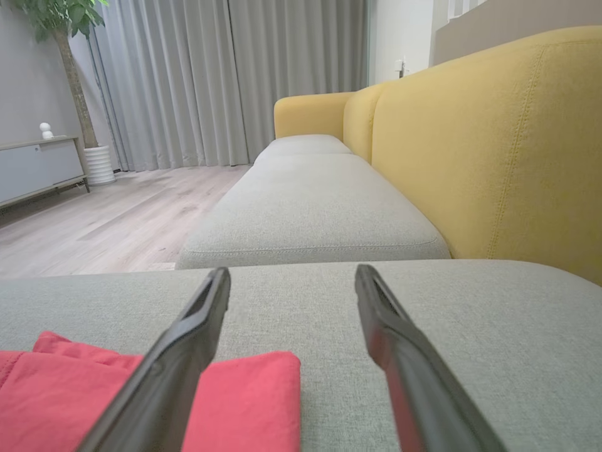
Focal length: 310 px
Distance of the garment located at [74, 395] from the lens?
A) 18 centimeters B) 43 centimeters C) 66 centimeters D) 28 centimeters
A)
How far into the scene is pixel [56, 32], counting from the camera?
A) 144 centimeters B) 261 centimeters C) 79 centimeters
B)
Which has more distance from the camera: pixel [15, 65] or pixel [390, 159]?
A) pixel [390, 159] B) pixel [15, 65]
B)
